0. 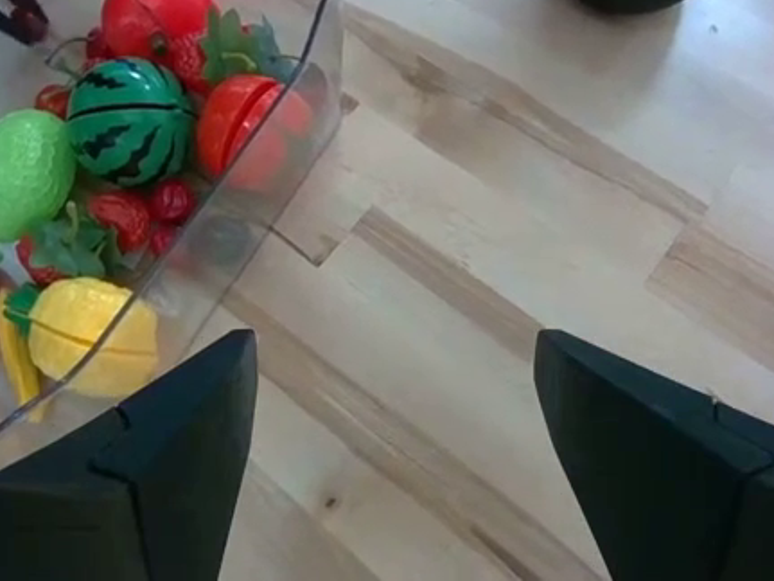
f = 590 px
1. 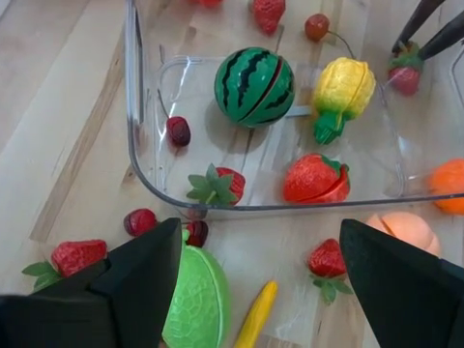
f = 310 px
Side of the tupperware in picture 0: left.
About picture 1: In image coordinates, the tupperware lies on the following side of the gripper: right.
